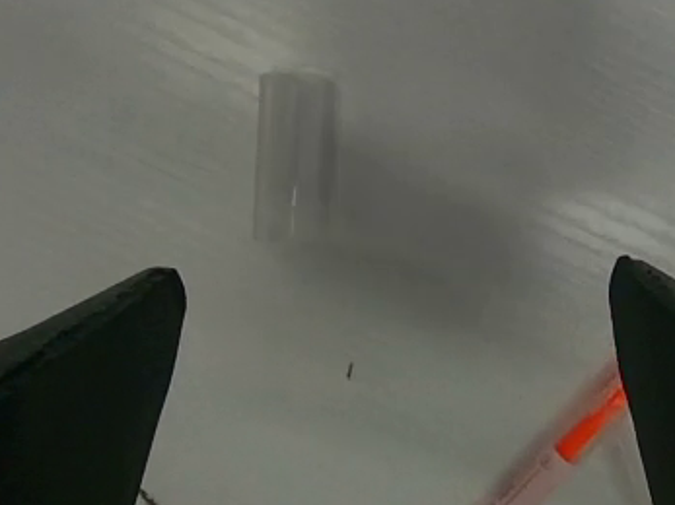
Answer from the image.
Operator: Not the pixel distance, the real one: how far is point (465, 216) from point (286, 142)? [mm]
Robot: Approximately 48 millimeters.
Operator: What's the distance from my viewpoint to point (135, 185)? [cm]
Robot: Approximately 20.3 centimeters.
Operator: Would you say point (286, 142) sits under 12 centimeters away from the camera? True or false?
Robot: False.
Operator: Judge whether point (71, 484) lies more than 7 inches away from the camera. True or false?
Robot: False.
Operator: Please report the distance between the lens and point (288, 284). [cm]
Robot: Approximately 20.9 centimeters.
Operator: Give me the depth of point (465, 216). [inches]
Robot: Approximately 7.5 inches.
